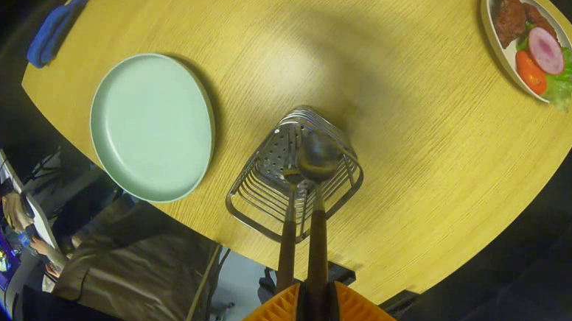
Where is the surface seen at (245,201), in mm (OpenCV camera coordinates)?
(-53, 59, 304)

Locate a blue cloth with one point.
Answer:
(54,28)

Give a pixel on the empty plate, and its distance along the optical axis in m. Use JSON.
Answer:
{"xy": [152, 127], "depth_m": 0.277}

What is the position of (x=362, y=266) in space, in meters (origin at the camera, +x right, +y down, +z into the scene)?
(0.110, 0.177, 0.310)

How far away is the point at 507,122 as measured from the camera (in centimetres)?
19.6

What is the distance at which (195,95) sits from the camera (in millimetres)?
251

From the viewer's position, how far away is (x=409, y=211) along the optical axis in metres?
0.264

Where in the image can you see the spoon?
(318, 157)

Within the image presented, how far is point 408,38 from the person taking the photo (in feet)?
0.646

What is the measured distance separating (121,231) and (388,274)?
522 millimetres

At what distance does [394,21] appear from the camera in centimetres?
19.3

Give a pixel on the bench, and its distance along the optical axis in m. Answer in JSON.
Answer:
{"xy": [357, 50], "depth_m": 0.215}

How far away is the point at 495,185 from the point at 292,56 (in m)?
0.305

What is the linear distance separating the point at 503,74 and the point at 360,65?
0.582 feet

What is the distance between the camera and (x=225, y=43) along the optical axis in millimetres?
235

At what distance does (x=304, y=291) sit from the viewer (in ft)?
0.386

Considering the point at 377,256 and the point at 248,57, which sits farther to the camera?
the point at 377,256

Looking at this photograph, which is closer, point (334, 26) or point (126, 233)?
point (334, 26)

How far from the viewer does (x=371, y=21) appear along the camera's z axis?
20.0cm

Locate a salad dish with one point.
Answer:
(530, 43)

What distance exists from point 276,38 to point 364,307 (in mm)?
270

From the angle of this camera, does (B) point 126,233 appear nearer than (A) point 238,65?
No

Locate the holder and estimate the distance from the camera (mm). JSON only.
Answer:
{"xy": [262, 203], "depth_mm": 290}
